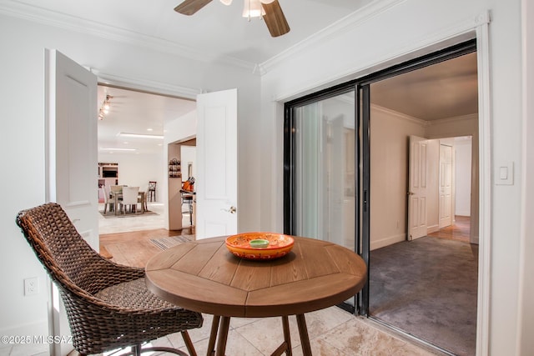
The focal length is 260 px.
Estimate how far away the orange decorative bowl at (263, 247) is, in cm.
121.4
